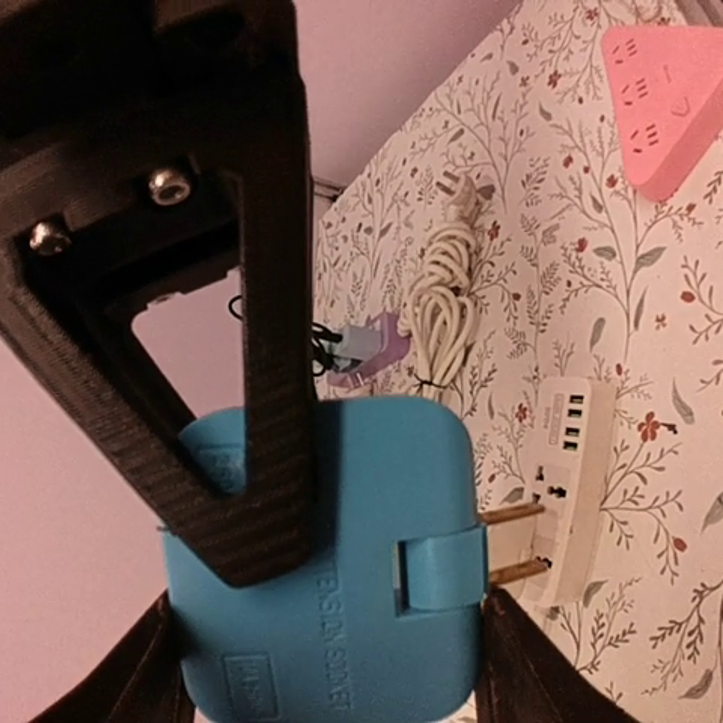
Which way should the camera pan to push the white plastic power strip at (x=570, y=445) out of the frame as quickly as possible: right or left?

left

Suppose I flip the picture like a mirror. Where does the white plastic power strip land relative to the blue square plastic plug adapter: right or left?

left

